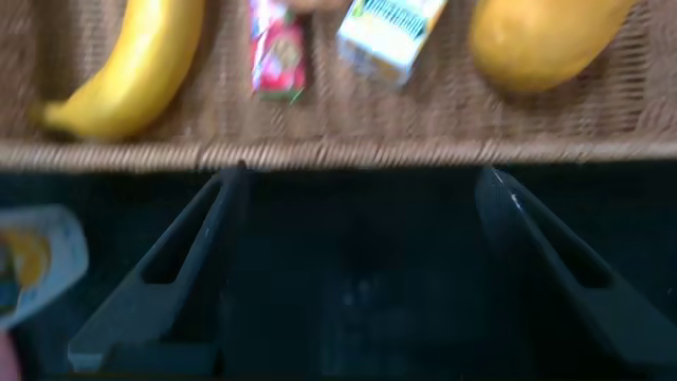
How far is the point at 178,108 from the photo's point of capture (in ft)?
0.708

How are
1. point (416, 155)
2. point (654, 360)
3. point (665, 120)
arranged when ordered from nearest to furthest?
point (654, 360) → point (416, 155) → point (665, 120)

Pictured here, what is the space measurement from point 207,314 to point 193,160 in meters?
0.092

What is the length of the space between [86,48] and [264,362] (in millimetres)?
233

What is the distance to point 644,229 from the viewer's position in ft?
0.728

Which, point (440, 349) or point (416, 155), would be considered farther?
point (440, 349)

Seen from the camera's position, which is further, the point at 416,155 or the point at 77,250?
the point at 77,250

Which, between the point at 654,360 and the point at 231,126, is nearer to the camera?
the point at 654,360

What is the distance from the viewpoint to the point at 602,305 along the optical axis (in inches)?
2.82

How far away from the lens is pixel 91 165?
157 mm

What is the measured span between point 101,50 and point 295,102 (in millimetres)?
128

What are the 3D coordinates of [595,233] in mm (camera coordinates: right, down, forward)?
(169, 26, 222)

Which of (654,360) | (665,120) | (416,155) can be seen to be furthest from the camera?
(665,120)

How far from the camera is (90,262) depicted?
22.8 cm

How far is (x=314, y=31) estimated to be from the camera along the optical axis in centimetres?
21.1

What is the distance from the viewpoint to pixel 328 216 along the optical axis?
0.736ft

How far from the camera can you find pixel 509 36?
16.6 cm

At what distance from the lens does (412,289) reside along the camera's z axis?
0.226 m

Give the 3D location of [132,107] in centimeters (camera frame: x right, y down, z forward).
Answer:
(-11.3, -4.8, 19.0)

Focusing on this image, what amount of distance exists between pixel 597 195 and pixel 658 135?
45mm

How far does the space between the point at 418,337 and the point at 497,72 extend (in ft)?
0.553

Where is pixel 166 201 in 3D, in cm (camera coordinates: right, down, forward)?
(-11.1, 0.5, 22.5)

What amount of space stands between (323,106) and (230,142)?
63 millimetres
